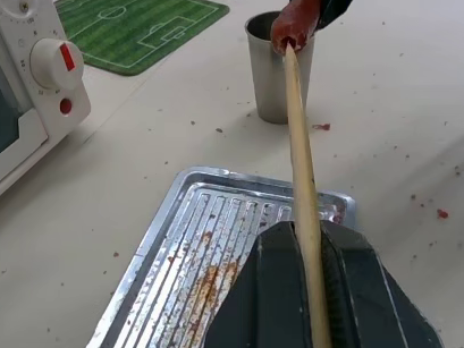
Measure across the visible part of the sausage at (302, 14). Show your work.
Real span ≈ 1.4 cm
Endpoints: (288, 4), (316, 25)
Span in pixels = √((316 - 288)² + (25 - 4)²) = 35 px
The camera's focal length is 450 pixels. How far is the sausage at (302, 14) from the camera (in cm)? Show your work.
Distance from the camera = focal length · real span / span in pixels = 450 · 1.4 / 35 = 18.0 cm
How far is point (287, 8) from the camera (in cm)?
17.9
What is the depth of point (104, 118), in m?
0.426
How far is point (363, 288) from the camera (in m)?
0.070
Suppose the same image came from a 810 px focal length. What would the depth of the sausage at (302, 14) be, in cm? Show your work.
Distance from the camera = focal length · real span / span in pixels = 810 · 1.4 / 35 = 32.4 cm
